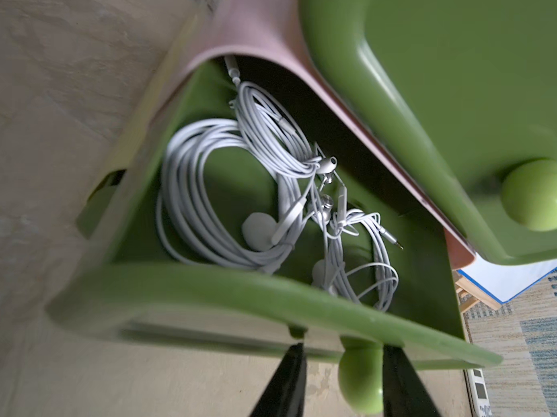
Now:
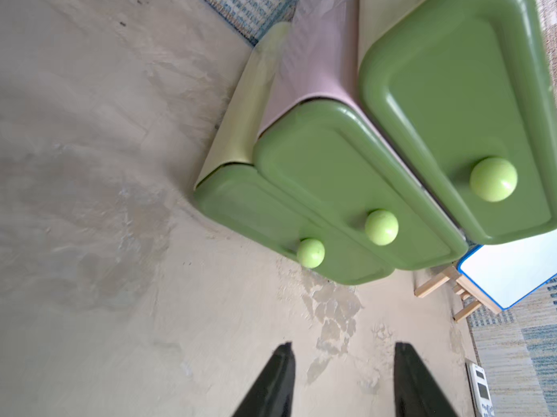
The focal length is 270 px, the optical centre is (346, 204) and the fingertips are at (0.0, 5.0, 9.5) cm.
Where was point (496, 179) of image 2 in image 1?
[552, 200]
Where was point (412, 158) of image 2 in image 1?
[402, 156]
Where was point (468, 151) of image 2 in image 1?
[504, 152]
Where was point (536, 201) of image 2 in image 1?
out of view
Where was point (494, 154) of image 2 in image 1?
[543, 155]
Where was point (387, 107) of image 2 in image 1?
[362, 69]
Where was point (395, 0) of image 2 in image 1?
out of view
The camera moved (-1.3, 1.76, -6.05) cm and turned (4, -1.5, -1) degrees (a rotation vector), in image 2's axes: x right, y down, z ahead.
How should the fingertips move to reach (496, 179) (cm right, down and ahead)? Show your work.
Match in image 1: (552, 200)
Lens distortion: small
Without the rotation = (552, 200) rotated by (-4, 1.5, 1) degrees = (564, 223)
Shift in x = 564 - 496 = 68 px
Pixels from centre = 564 - 346 = 218 px
Depth = (focal length * move right - pixels from centre * move ahead) / shift = (270 * (-1.3) - 218 * (-6.05)) / 68 = (-351 - (-1318.9)) / 68 = 967.9 / 68 = 14.2 cm
Right of the camera = (x - centre x) * depth / focal length = (496 - 346) * 14.2 / 270 = 7.9 cm
Down from the camera = (y - centre y) * depth / focal length = (179 - 204) * 14.2 / 270 = -1.3 cm
Offset = (right, down, depth) - fingertips = (7.9, -1.3, 14.2) - (0.0, 5.0, 9.5) = (7.9, -6.3, 4.7) cm
Between the fingers? no
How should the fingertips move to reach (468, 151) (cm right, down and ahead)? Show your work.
Match in image 1: (504, 152)
Lens distortion: small
Without the rotation = (504, 152) rotated by (-4, 1.5, 1) degrees = (513, 173)
Shift in x = 513 - 468 = 45 px
Pixels from centre = 513 - 346 = 167 px
Depth = (focal length * move right - pixels from centre * move ahead) / shift = (270 * (-1.3) - 167 * (-6.05)) / 45 = (-351 - (-1010.35)) / 45 = 659.35 / 45 = 14.7 cm
Right of the camera ~ 6.6 cm
Down from the camera ~ -2.7 cm
Offset = (right, down, depth) - fingertips = (6.6, -2.7, 14.7) - (0.0, 5.0, 9.5) = (6.6, -7.7, 5.2) cm
Between the fingers? no
